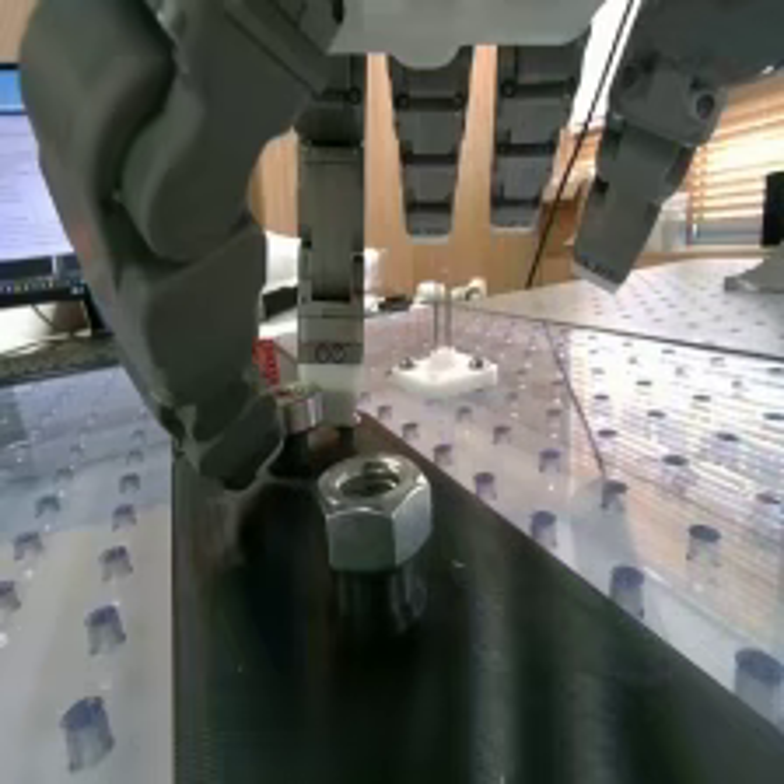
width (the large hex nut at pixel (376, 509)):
0.017 meters
